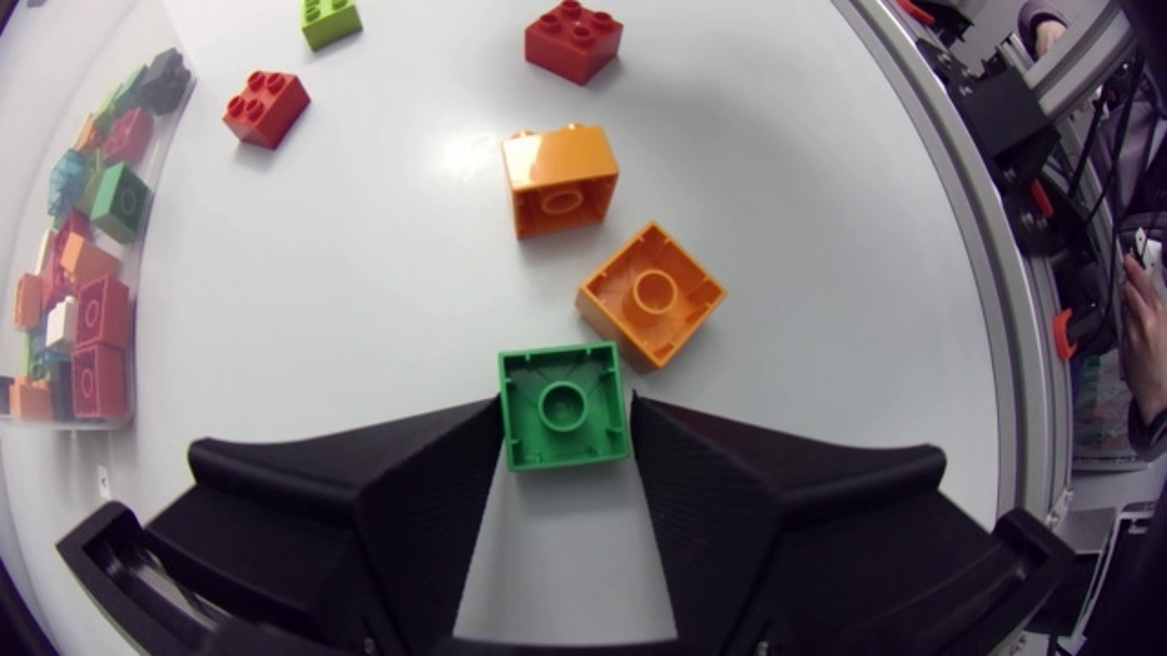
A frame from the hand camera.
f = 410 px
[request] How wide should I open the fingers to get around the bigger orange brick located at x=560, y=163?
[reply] Approximately 3.1cm.
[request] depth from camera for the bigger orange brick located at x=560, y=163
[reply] I'd say 11.4cm.
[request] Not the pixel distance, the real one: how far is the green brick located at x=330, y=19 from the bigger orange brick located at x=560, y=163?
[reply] It comes to 16.6cm.
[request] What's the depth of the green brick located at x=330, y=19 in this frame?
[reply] It's 15.3cm away.
